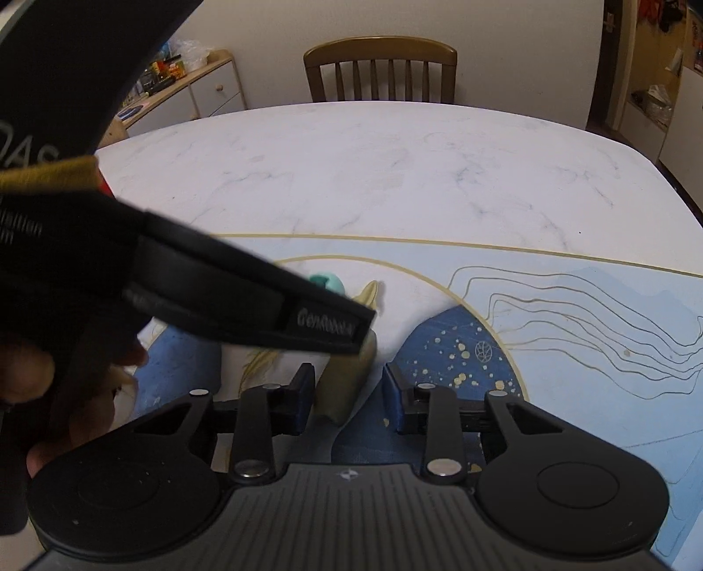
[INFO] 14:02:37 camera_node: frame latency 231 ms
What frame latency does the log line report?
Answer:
The log line reports a frame latency of 231 ms.
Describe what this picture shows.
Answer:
A black two-jaw gripper, with a hand visible at the left, is over a table with a decorated mat and has an olive-coloured oblong object between its jaws, while a wooden chair stands on the far side.
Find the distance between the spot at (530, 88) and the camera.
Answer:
816 mm
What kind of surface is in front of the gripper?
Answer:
It is a white marble-patterned table, partly covered by a blue and white mat with gold lines.
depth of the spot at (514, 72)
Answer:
790 mm
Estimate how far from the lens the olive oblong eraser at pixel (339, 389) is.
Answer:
151 mm
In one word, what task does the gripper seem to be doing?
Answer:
Grasping
